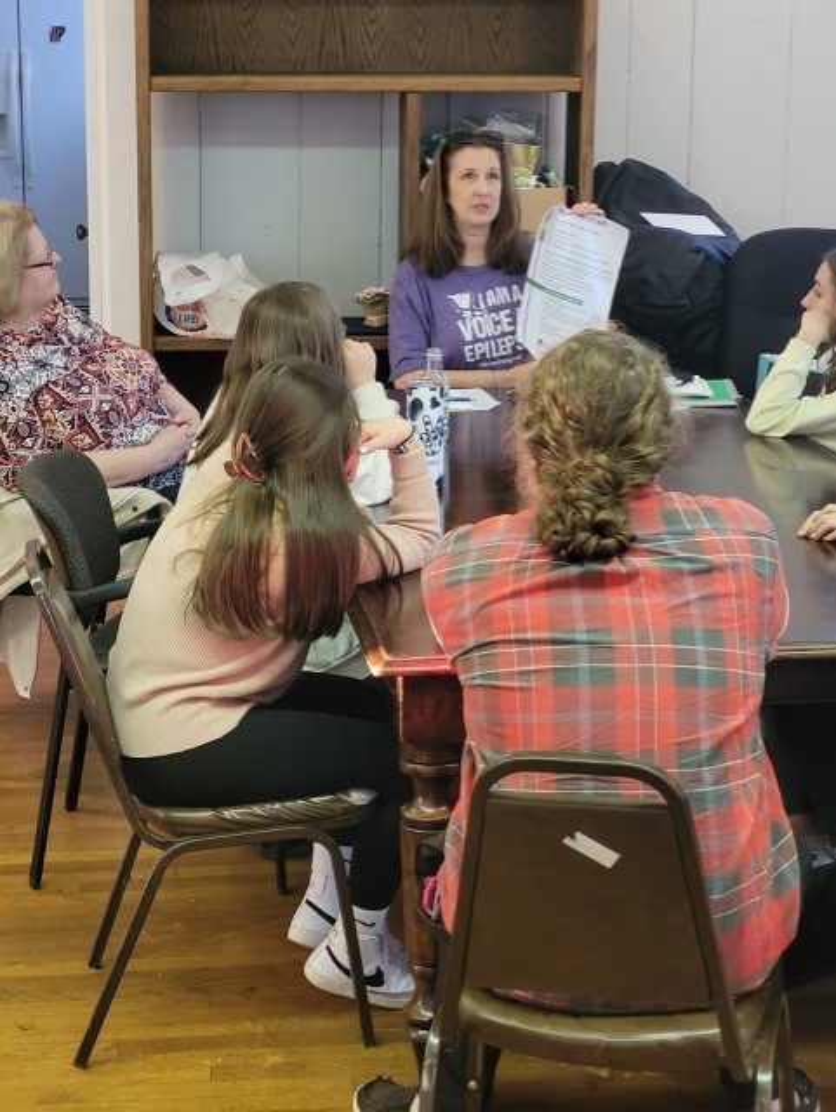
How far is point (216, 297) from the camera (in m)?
4.63
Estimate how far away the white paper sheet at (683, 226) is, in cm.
479.7
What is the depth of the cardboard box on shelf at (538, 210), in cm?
459.4
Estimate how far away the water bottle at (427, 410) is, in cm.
278.7
